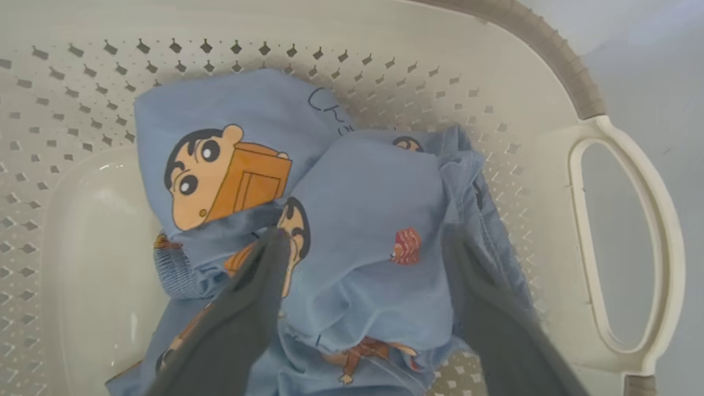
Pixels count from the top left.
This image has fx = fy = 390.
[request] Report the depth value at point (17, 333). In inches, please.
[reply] 8 inches
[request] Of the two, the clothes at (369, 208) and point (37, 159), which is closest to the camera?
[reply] the clothes at (369, 208)
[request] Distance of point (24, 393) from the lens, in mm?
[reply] 203 millimeters
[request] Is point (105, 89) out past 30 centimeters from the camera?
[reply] no
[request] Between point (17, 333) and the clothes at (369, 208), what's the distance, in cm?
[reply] 20 centimeters
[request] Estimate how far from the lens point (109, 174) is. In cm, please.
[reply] 22 centimeters
